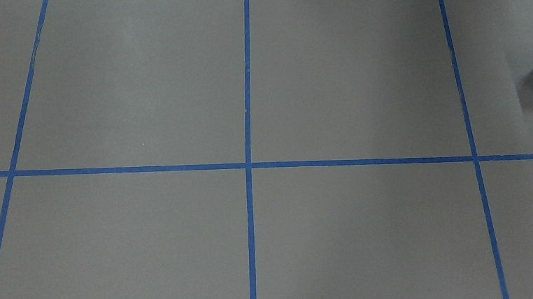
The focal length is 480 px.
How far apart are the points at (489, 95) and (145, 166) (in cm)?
64.4
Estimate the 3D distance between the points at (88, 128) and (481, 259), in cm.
70.0
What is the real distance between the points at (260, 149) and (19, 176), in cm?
40.7
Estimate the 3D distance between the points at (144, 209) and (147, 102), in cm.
19.4
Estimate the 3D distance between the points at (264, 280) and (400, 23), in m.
0.558
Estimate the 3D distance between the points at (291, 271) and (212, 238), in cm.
13.6
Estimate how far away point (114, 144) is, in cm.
84.1
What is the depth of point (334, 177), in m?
0.828
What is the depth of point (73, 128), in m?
0.845
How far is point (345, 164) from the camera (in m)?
0.844
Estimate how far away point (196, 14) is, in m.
0.957
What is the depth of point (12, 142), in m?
0.833
